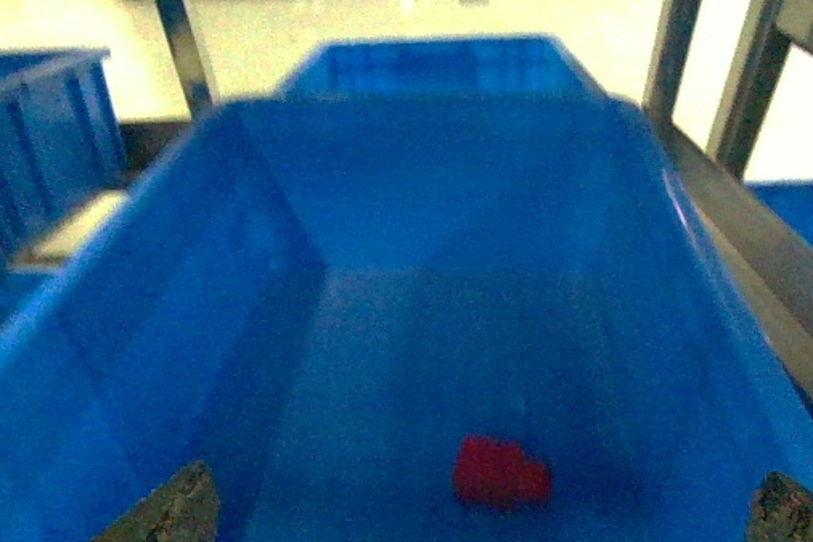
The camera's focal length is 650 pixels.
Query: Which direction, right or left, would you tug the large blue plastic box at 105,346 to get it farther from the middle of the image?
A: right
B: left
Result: B
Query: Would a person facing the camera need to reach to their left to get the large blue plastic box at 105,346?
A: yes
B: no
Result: B
